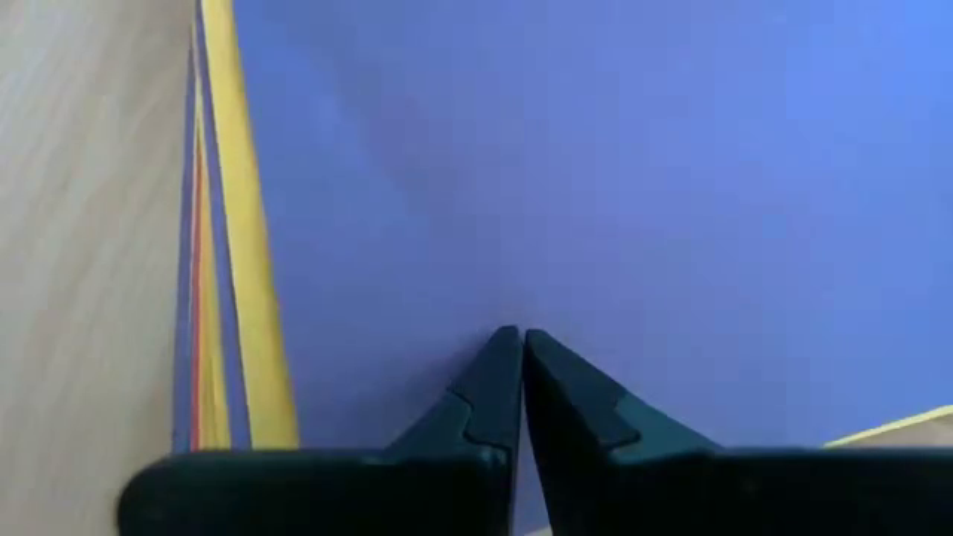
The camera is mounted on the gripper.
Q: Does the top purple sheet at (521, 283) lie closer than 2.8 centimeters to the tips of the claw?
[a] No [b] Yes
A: [b] Yes
